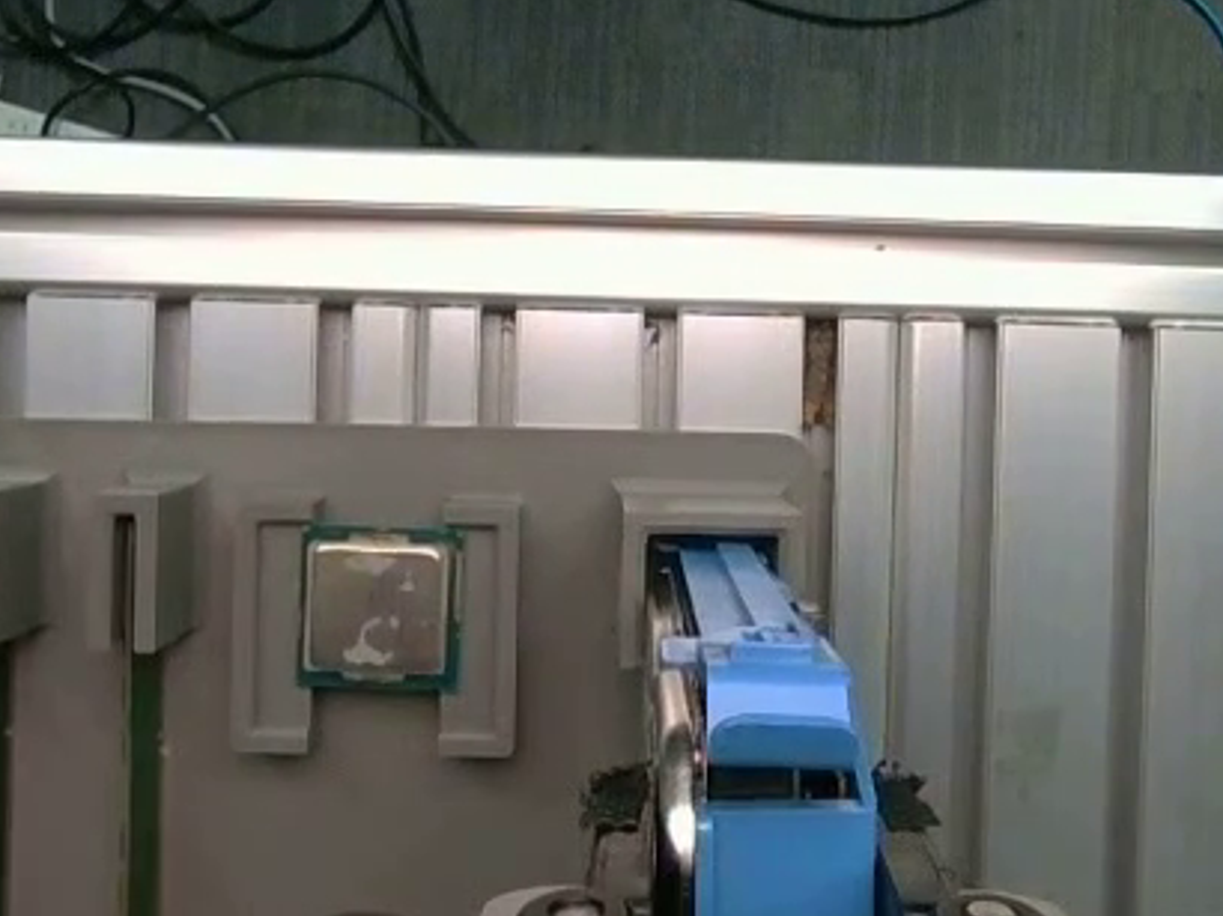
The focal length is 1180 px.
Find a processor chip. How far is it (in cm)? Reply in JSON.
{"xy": [377, 589], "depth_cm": 26.7}
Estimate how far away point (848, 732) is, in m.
0.129
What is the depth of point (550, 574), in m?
0.280
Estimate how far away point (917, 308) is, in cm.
29.3
